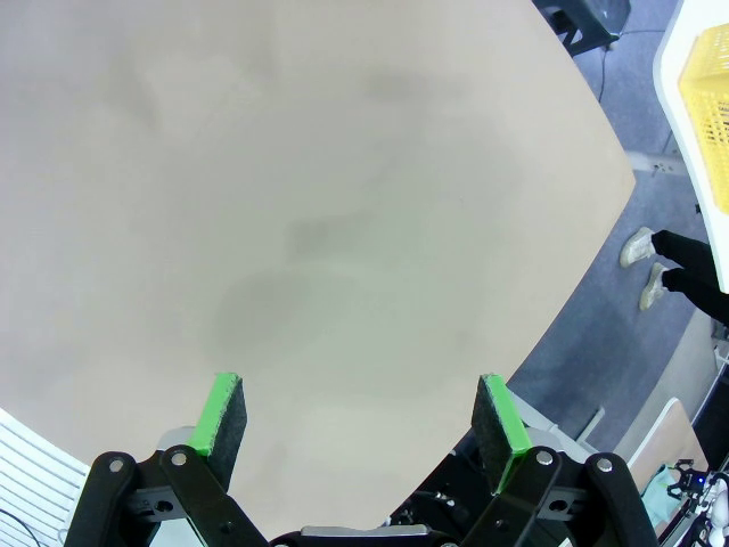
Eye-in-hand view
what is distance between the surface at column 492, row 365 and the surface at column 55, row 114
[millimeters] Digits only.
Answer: 448
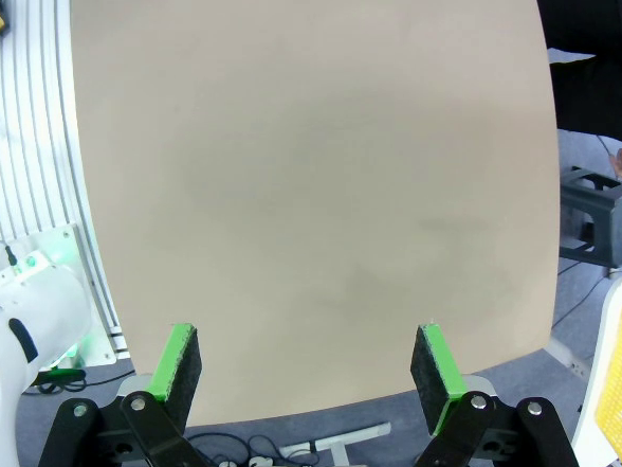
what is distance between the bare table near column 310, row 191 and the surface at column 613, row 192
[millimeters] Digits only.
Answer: 1266
